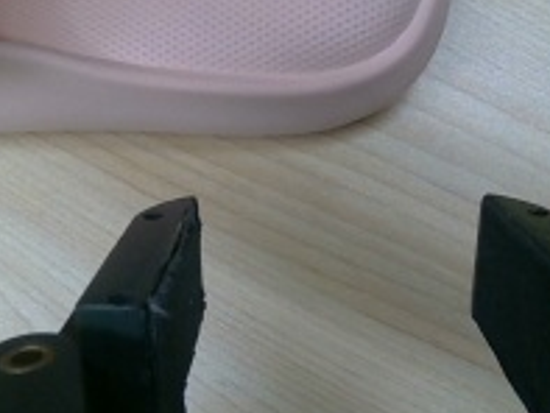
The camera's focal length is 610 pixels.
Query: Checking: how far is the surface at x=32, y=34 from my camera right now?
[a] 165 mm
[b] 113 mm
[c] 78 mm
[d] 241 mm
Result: a
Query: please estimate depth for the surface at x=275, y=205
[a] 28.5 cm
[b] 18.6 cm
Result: b
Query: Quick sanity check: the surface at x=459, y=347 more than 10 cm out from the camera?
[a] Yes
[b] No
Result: a
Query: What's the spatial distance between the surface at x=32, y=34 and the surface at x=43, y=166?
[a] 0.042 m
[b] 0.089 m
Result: a
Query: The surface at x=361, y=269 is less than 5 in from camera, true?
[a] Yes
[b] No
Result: b
